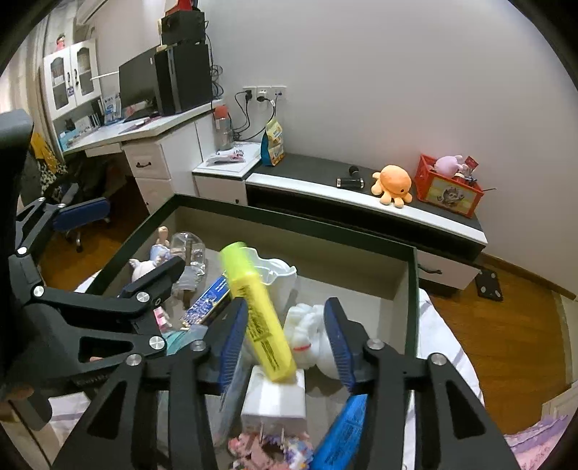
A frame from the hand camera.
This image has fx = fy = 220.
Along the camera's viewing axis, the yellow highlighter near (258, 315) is 134 millimeters out.
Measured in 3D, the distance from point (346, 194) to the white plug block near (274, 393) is 850 millimeters.
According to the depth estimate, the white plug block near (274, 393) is 118 millimeters from the camera.
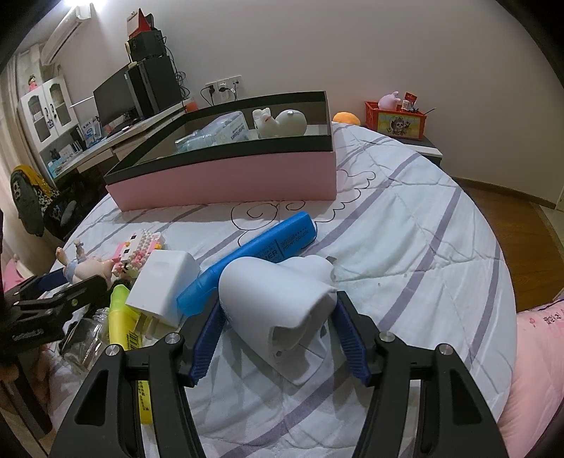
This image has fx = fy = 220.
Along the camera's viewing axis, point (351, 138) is 262 millimeters out.
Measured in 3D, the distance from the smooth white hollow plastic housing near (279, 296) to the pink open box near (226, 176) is 134 millimeters.
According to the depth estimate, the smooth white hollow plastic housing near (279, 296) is 82 millimeters from the camera.
